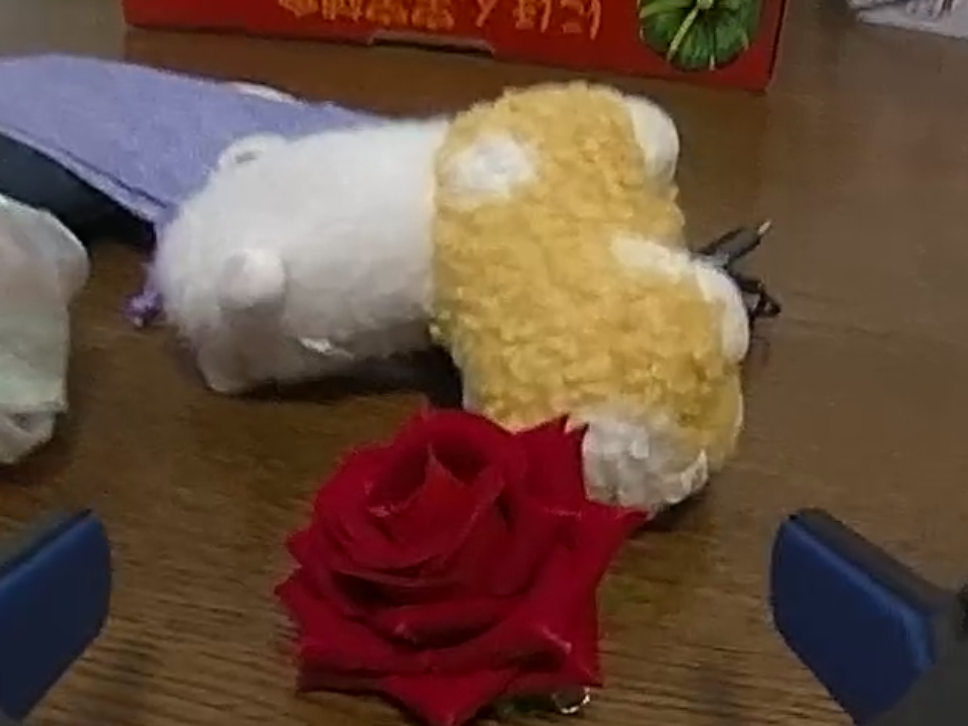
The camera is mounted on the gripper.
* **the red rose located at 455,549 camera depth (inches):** 6.7
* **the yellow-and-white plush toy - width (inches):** 2.1
